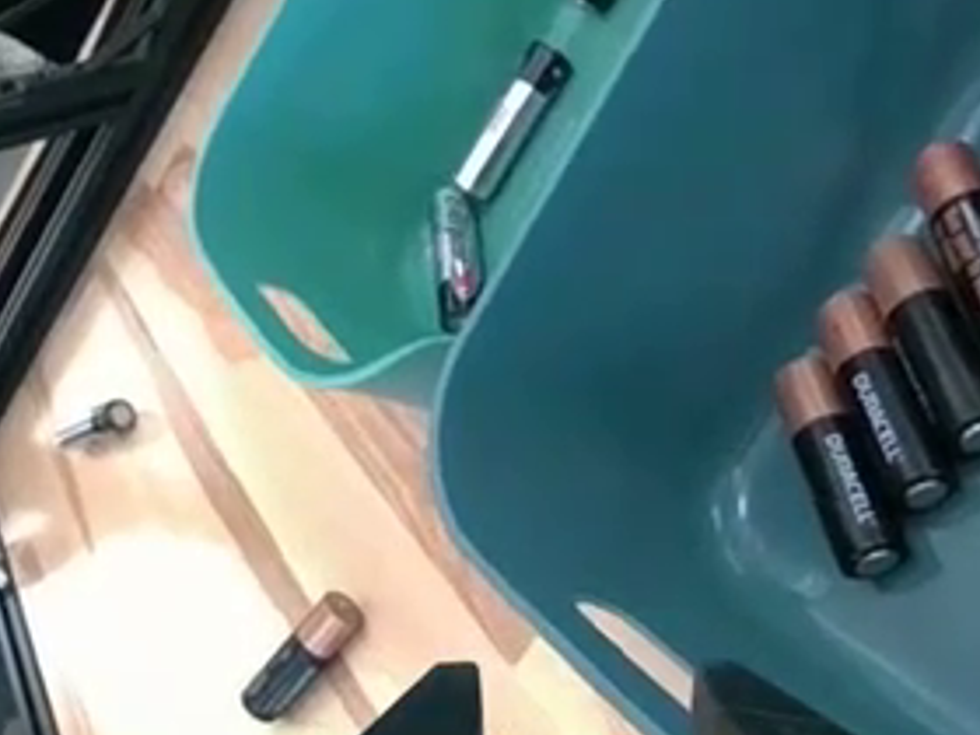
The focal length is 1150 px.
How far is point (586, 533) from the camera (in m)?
0.229
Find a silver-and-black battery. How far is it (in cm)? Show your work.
Pixel: (544, 75)
Edge pixels: (473, 193), (556, 51)
Size in the image = sqrt((556 - 473)**2 + (193 - 51)**2) = 164 px
Real size ~ 4.9 cm
Distance = focal length * real size / size in the image = 1150 * 4.9 / 164 = 34.4 cm
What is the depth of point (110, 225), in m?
0.597
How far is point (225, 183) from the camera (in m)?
0.337
